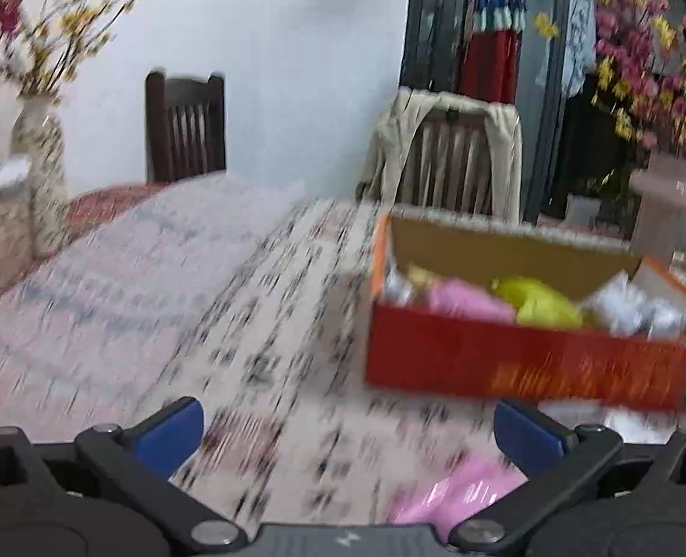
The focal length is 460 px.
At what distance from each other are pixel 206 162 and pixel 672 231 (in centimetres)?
112.9

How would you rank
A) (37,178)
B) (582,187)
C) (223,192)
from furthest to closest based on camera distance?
(582,187), (223,192), (37,178)

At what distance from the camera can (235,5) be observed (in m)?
1.22

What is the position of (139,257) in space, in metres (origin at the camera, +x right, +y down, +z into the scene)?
(-0.215, -0.023, 0.448)

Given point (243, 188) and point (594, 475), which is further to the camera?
point (243, 188)

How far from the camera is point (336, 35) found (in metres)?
1.77

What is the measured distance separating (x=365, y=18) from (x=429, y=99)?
69.3 centimetres

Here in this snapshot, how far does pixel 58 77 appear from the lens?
0.42 metres

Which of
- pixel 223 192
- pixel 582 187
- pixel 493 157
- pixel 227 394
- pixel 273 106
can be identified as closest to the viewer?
pixel 227 394

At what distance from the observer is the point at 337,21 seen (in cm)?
175.1

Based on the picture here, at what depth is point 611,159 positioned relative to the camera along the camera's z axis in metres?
3.07

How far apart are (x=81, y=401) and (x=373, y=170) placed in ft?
4.55

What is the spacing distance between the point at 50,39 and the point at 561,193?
361.4cm

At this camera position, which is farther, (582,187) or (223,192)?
(582,187)

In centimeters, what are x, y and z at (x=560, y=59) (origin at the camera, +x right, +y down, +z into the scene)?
(118.4, -120.5, 208.1)

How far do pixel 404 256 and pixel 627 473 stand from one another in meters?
0.42

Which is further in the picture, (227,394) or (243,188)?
(243,188)

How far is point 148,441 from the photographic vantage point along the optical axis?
9.8 cm

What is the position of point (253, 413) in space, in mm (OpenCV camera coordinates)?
(-56, 84, 272)

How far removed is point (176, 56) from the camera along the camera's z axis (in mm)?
953

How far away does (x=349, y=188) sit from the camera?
6.711 feet

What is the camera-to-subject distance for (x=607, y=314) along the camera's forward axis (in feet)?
1.05

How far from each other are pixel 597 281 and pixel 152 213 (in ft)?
1.81
